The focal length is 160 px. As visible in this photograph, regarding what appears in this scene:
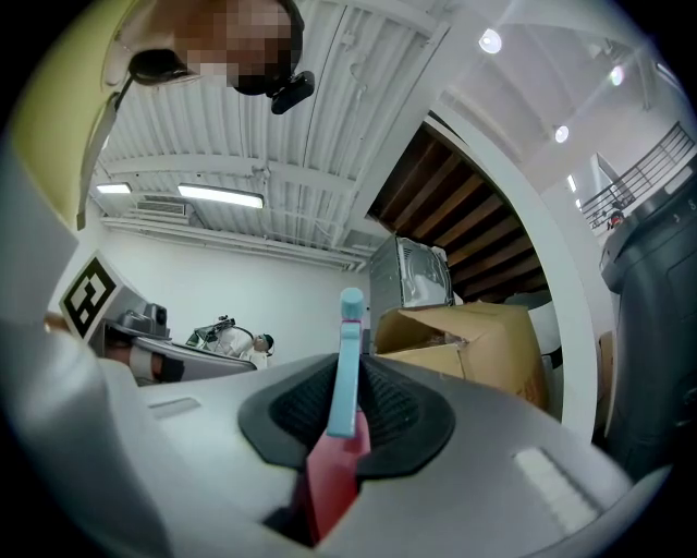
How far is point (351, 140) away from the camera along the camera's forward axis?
1.343 meters

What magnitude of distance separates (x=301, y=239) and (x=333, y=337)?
183.1 cm

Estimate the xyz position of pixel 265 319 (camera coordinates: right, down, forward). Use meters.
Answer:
(-1.367, 0.701, 2.404)

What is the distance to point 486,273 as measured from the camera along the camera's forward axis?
172.4 cm

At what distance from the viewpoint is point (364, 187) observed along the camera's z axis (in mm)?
1630

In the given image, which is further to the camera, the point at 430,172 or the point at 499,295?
the point at 499,295

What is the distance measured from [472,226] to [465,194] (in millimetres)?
338

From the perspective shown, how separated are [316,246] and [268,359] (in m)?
2.112

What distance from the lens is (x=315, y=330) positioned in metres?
2.601

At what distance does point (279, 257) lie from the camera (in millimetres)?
2859

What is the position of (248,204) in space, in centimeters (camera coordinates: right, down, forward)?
(-119.5, -84.0, 165.7)

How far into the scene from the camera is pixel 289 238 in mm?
2871

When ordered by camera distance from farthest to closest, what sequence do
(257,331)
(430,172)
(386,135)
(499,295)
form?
(257,331), (499,295), (430,172), (386,135)

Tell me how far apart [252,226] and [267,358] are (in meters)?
2.187

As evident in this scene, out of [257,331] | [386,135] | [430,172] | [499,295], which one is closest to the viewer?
[386,135]

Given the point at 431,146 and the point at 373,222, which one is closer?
the point at 431,146

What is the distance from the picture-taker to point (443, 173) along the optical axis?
1.284 metres

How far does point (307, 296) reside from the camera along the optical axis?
2.785 m

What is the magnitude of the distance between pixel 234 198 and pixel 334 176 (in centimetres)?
119.6

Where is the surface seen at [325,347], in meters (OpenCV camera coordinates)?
(-0.422, 1.164, 2.545)

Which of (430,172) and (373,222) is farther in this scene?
(373,222)

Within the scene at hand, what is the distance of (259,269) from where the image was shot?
267.5 cm

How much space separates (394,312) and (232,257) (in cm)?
300.6
